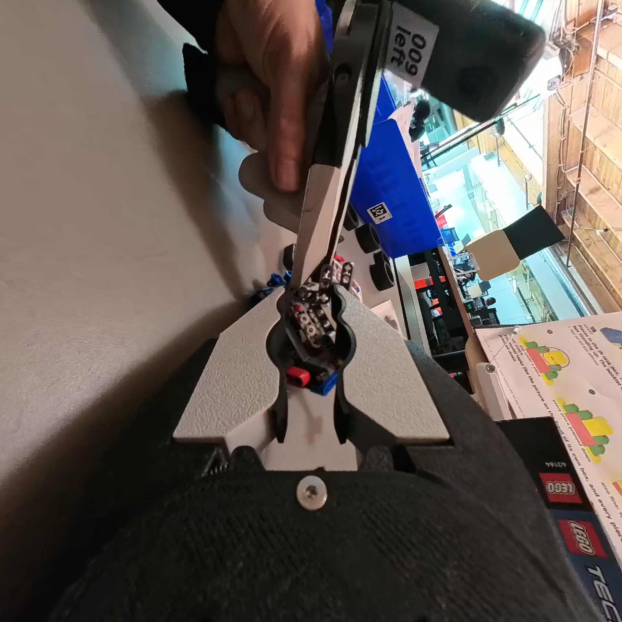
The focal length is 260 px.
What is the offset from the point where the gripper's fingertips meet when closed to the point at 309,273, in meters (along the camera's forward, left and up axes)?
(-0.006, 0.001, 0.007)

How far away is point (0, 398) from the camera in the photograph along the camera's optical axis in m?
0.071

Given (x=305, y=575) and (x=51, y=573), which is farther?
(x=51, y=573)

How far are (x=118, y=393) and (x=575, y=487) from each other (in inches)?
12.45

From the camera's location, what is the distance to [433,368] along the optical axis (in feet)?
0.271

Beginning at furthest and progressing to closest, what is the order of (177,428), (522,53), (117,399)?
(522,53) → (117,399) → (177,428)

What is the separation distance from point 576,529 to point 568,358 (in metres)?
0.238

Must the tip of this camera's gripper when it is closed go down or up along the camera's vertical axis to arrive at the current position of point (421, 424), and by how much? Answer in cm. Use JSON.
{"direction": "down", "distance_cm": 4.3}

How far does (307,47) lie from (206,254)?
11.7 centimetres

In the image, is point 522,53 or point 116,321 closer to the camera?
point 116,321

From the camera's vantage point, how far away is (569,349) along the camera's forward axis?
1.173ft

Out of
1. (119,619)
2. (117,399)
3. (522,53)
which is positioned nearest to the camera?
(119,619)

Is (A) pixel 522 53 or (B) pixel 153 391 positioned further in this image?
(A) pixel 522 53

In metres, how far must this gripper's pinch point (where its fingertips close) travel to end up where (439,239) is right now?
0.427

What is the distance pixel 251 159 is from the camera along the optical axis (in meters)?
0.148

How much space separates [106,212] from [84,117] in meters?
0.044

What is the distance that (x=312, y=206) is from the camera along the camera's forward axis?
0.134 meters

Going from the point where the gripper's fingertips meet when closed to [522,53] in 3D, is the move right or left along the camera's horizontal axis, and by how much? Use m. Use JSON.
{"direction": "right", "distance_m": 0.105}

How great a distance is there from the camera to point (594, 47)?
3300 millimetres

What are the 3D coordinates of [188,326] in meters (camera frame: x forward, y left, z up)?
(0.124, 0.058, -0.007)

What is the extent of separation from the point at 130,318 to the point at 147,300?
0.011 m

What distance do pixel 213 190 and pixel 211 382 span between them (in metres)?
0.138

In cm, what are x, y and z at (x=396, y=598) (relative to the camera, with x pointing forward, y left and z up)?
(3.8, -1.2, -4.2)

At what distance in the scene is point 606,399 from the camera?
1.047 ft

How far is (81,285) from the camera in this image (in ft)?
0.308

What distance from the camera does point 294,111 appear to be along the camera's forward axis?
13.3 centimetres

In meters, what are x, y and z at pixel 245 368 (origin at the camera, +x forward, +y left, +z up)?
(0.082, 0.020, -0.018)
